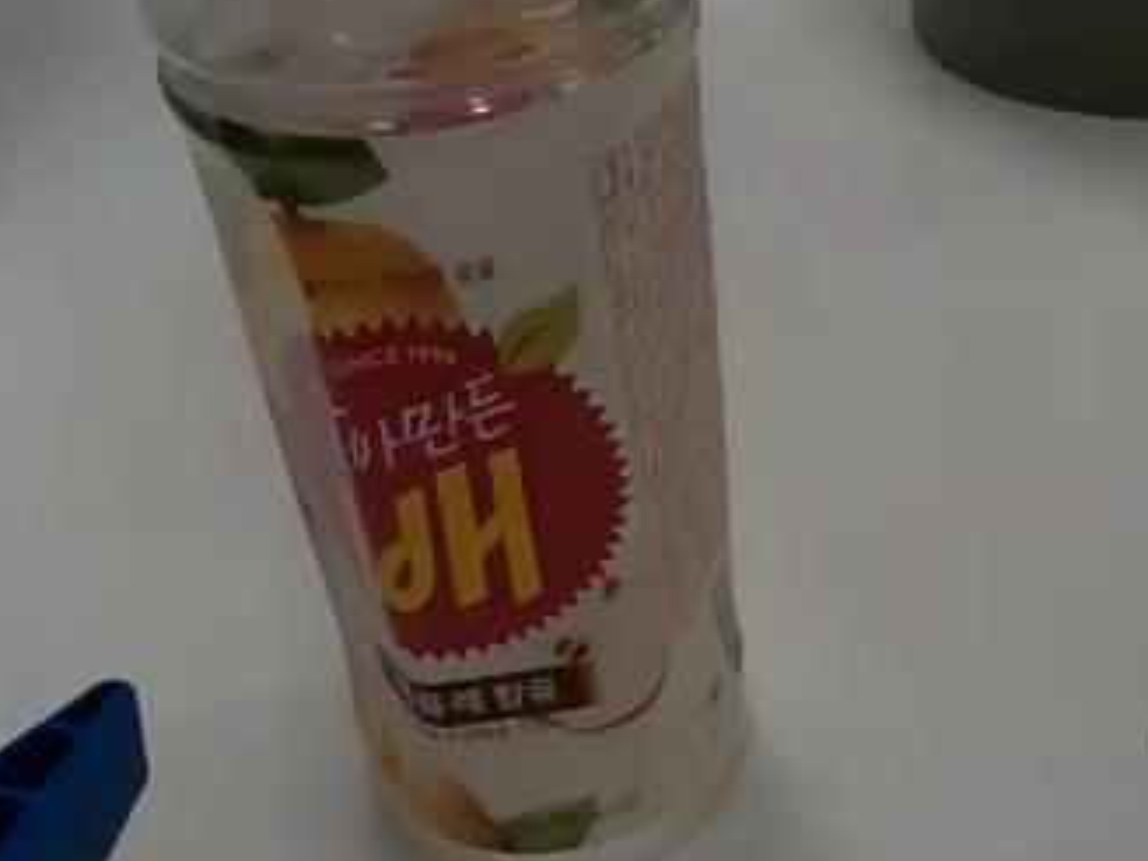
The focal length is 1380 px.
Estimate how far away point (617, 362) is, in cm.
17.5
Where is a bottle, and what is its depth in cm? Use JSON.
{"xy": [432, 64], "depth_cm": 14.6}
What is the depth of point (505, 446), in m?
0.17
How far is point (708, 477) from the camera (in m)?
0.20
